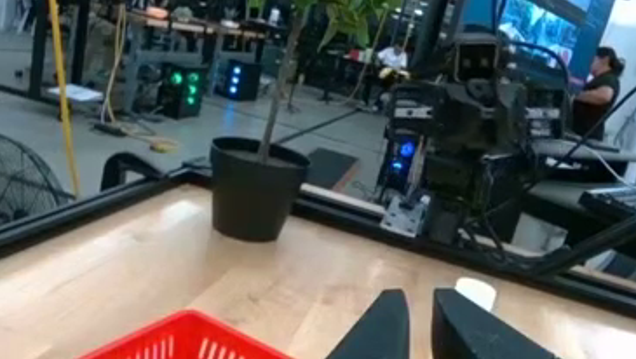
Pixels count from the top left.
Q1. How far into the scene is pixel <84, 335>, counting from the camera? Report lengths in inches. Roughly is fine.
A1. 17 in

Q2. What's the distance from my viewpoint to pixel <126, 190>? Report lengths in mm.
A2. 695 mm

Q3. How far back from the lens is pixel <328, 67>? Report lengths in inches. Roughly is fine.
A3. 189 in

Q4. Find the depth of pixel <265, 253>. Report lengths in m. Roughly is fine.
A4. 0.64 m

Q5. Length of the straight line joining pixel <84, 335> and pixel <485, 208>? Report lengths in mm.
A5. 515 mm

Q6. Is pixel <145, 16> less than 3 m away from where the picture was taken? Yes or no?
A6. no

